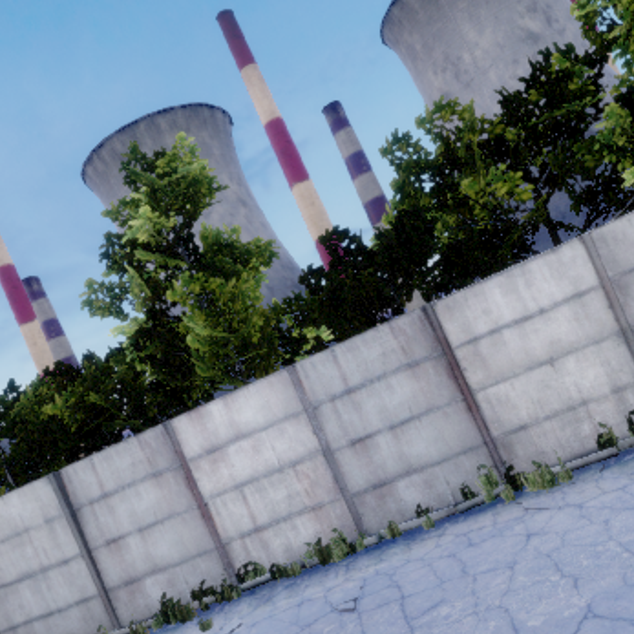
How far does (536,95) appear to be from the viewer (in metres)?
17.5

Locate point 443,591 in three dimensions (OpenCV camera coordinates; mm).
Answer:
(1717, 3803, 7884)

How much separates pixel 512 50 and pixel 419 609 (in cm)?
8222

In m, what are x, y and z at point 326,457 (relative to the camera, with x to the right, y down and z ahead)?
(0.15, 2.85, 11.50)

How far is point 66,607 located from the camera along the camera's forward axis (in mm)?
12024

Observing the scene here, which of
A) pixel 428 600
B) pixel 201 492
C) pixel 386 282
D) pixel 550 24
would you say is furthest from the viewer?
pixel 550 24

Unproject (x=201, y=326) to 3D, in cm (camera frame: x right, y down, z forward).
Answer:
(-248, 24, 1231)

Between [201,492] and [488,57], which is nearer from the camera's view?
[201,492]

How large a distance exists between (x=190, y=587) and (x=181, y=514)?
1555 mm

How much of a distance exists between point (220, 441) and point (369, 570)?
4019mm

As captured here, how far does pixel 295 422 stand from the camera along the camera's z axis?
11617 millimetres

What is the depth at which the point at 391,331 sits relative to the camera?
11355mm

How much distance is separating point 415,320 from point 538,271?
2290mm

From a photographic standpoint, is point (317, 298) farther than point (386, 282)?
No

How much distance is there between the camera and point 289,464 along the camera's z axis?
11.6 m

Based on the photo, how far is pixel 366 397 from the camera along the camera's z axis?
37.3ft

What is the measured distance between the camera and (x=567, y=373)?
10867mm

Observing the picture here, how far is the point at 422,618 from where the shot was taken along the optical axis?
290 inches

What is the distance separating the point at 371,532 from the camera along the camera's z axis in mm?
11292

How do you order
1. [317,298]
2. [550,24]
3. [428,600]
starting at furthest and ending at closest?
1. [550,24]
2. [317,298]
3. [428,600]

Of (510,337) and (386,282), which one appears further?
(386,282)

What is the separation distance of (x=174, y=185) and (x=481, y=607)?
456 inches

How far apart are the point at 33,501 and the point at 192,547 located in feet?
12.3
